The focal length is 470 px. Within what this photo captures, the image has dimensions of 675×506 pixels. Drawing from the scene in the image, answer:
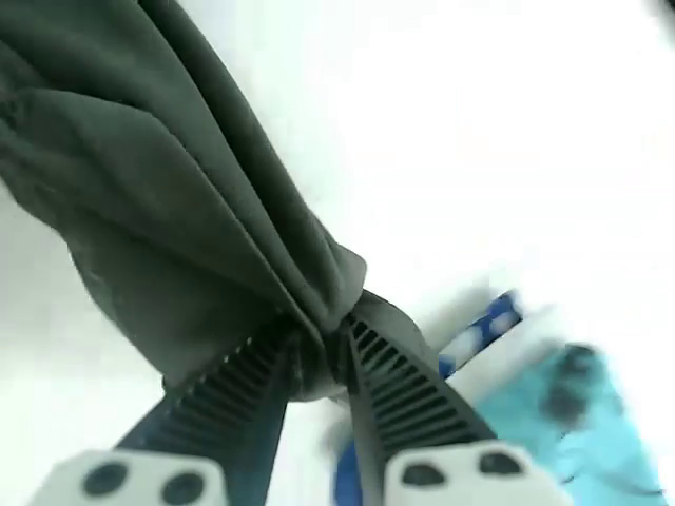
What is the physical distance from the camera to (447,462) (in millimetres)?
75

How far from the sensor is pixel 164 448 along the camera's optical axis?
8.0cm

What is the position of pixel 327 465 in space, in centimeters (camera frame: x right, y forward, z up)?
(-1.2, 26.0, -11.6)

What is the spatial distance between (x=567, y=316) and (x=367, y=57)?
195 millimetres

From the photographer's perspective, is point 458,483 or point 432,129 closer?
point 458,483

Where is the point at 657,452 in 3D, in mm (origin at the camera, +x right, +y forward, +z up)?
(211, 325, -137)

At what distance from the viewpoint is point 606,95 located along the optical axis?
0.295 meters

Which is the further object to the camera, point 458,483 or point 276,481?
point 276,481

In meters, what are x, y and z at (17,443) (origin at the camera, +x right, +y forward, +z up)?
(-0.153, 0.218, -0.088)

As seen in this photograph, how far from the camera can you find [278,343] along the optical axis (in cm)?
11.7

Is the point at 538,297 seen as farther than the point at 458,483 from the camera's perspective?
Yes

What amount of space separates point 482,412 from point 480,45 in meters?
0.197

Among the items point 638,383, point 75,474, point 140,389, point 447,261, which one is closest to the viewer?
point 75,474

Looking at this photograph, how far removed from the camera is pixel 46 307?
0.218 meters

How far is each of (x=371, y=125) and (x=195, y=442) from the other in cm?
20.2

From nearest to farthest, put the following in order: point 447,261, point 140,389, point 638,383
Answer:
point 140,389
point 447,261
point 638,383

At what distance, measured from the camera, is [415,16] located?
256mm

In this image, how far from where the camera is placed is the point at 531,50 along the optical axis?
27.8cm

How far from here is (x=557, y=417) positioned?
0.693 ft

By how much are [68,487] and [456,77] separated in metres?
0.258

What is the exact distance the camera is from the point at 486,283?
28.0 cm

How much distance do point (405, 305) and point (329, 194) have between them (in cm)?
7.5

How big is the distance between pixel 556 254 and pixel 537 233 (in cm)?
1.9
